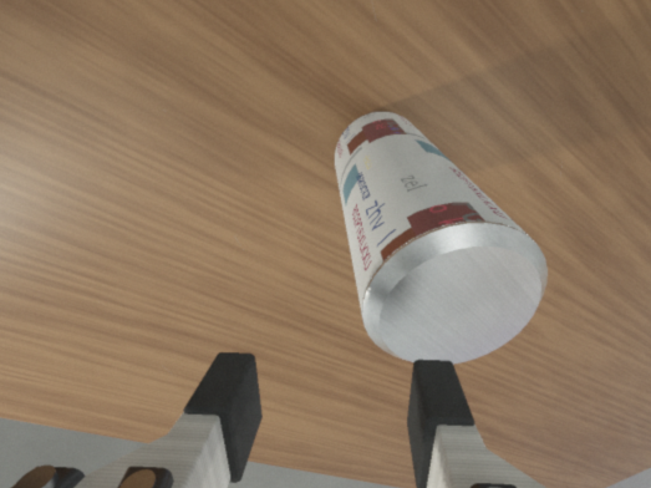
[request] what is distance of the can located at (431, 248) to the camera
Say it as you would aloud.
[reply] seventy-six millimetres
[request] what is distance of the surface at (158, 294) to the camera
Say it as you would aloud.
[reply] two hundred fifty-two millimetres
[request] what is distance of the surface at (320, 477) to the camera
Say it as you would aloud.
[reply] two thousand two hundred forty-five millimetres
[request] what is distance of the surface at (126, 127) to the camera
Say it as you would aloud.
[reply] one hundred eighty-eight millimetres
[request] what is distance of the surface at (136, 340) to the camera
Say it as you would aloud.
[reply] two hundred seventy-seven millimetres
